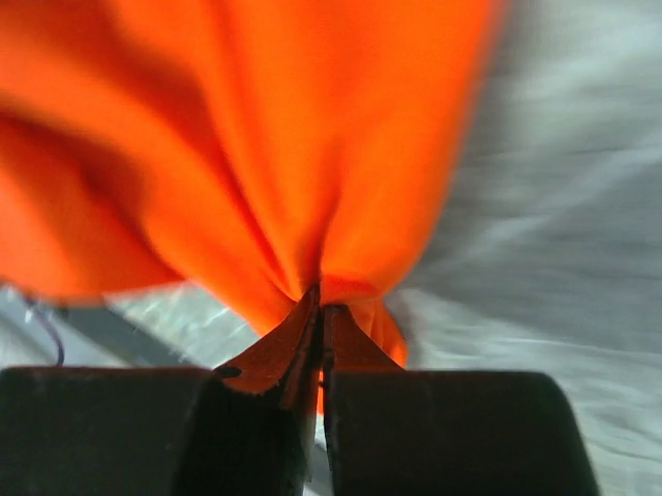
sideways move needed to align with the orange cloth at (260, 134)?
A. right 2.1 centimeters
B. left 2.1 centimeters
B
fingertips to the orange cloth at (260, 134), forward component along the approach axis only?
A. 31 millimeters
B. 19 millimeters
A
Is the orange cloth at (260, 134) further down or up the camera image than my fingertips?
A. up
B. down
A
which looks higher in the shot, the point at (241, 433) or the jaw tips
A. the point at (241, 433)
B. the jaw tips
B
